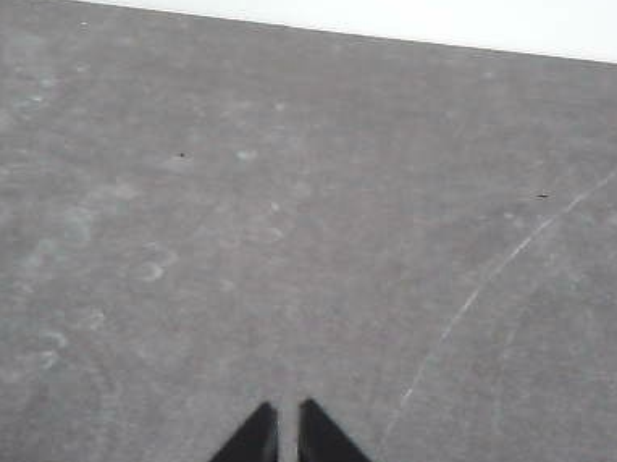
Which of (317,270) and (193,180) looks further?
(193,180)

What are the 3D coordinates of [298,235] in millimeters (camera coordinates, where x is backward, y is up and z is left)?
(-388, -2, 6)

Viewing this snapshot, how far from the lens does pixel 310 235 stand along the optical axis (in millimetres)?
390

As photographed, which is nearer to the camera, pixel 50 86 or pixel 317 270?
pixel 317 270

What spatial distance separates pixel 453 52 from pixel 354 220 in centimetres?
33.4

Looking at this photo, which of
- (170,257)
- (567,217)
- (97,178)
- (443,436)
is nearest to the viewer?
(443,436)

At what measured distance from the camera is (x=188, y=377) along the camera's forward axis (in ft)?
0.950

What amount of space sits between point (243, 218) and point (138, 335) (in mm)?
110

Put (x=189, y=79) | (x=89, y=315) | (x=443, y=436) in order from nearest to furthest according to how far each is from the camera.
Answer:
1. (x=443, y=436)
2. (x=89, y=315)
3. (x=189, y=79)

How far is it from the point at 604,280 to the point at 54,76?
1.291ft

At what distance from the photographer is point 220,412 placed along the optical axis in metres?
0.276

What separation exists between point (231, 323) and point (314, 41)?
0.408m

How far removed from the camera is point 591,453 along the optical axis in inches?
11.11

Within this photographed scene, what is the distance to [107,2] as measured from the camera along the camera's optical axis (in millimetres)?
686

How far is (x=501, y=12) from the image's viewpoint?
2.217 ft

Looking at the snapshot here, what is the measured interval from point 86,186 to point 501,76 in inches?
15.30

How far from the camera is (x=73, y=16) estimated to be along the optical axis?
2.126 feet

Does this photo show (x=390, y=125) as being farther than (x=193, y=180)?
Yes

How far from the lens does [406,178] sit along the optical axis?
458mm

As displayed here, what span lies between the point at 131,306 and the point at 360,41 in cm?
43.4

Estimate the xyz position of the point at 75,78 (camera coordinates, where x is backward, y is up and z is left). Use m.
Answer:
(-0.531, 0.111, 0.170)

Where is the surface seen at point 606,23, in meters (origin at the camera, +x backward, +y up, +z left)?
(-0.677, 0.188, -0.269)

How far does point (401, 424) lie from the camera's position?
28.3 centimetres
